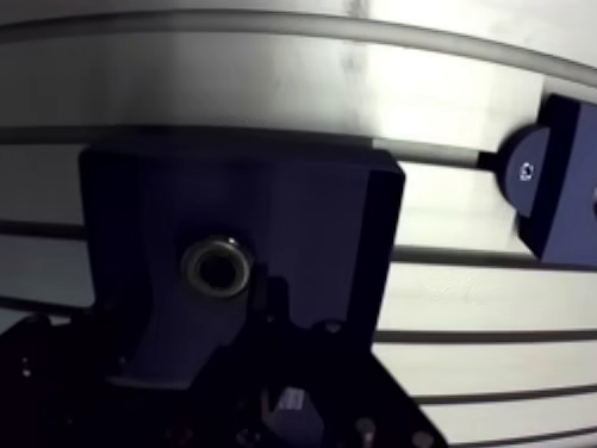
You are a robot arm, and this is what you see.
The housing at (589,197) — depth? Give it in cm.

About 17.5 cm.

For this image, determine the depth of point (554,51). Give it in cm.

Point (554,51) sits about 17.3 cm away.

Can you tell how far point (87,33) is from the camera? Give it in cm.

It's about 17.3 cm away.

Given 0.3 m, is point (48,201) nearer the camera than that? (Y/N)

Y.

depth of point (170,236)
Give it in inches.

Roughly 7.8 in from the viewpoint.

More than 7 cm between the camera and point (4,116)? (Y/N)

Y.

